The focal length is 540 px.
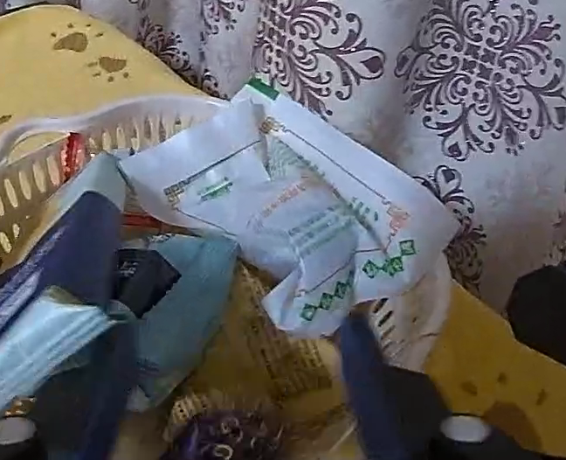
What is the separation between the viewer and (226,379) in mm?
171

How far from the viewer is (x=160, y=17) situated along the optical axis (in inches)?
20.55

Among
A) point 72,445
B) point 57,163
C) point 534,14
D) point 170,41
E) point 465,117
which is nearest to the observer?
point 72,445

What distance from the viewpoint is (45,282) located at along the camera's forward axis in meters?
0.12

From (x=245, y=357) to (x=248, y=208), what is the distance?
51mm

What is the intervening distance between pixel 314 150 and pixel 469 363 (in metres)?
0.12

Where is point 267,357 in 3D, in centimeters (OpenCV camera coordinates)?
(-0.5, 4.2, 17.2)

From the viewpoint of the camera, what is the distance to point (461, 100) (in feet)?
1.12

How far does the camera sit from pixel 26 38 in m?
0.39

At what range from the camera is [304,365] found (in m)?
0.17

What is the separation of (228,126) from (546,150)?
0.684 feet

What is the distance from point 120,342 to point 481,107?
0.989 feet

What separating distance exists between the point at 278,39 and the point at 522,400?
0.805 feet

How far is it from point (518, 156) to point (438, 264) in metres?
0.19

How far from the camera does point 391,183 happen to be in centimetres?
18.8

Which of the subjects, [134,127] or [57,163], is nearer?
[57,163]

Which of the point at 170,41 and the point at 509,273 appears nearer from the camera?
the point at 509,273

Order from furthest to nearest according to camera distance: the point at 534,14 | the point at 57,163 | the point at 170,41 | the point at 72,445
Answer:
the point at 170,41, the point at 534,14, the point at 57,163, the point at 72,445

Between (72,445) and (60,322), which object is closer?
(72,445)

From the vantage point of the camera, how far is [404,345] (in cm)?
16.2

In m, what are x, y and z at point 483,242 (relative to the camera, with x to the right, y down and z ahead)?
(0.148, 0.011, 0.379)

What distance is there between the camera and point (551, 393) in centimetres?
21.4

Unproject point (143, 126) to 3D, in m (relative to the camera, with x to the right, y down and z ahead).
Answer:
(-0.062, -0.046, 0.231)
